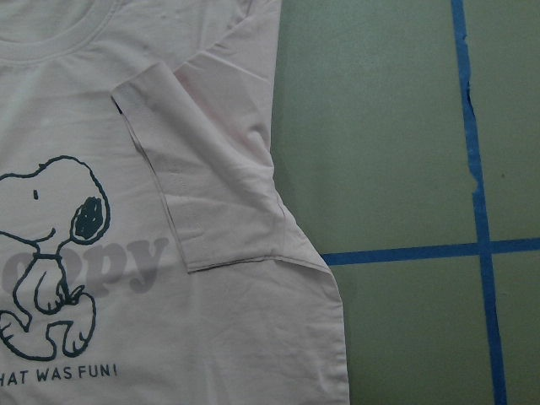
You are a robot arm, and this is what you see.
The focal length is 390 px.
Range to the surface at x=354, y=193? Measure in centimeters. No need to be exact.
32 centimeters

Any idea how far the surface at x=518, y=72 is from the surface at x=354, y=193? Measure in centimeters. No need to be exact.
17 centimeters

Estimate how far from the lens the surface at x=68, y=80 is. Measure in centimeters. No need to be exact.
34 centimeters

So how far away from us is the surface at x=526, y=116 in this picture? Measure in centimeters. No need to be exact.
32 centimeters

I'd like the distance from the camera to the surface at x=491, y=320. Measure in centimeters. No need to be exact.
31 centimeters

Give an estimate of the distance between the surface at x=526, y=116 and the surface at x=68, y=80. Measure in centimeters. No need to be exact.
39 centimeters

